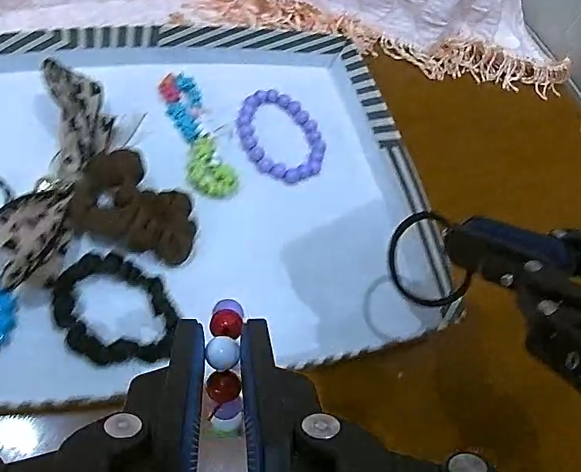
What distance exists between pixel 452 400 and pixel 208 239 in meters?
0.186

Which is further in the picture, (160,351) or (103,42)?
(103,42)

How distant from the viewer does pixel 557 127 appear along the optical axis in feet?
1.523

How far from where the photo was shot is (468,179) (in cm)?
37.4

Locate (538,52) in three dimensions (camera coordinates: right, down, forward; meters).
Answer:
(0.326, -0.227, 0.518)

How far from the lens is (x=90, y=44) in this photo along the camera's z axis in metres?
0.278

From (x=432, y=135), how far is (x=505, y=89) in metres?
0.153

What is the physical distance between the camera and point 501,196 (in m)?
0.379

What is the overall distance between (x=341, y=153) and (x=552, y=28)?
428 mm

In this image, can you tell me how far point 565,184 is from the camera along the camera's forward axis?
42.3 cm

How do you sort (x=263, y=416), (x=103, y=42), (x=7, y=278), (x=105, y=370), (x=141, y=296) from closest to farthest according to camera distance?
(x=263, y=416) < (x=7, y=278) < (x=105, y=370) < (x=141, y=296) < (x=103, y=42)

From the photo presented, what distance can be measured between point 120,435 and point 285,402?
0.034m

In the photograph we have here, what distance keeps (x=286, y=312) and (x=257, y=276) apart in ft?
0.087

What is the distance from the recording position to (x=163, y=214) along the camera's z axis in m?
0.249

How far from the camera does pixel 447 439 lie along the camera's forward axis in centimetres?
27.0

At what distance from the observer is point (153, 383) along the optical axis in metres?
0.092

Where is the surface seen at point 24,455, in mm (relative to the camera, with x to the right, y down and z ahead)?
(-129, 113, 192)

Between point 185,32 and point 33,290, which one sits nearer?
point 33,290

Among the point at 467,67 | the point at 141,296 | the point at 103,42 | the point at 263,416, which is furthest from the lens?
the point at 467,67

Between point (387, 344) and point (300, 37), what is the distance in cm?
22.4

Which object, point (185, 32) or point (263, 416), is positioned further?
point (185, 32)

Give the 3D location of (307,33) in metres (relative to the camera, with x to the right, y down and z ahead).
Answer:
(0.016, -0.149, 0.330)

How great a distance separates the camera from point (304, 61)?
35.5 centimetres
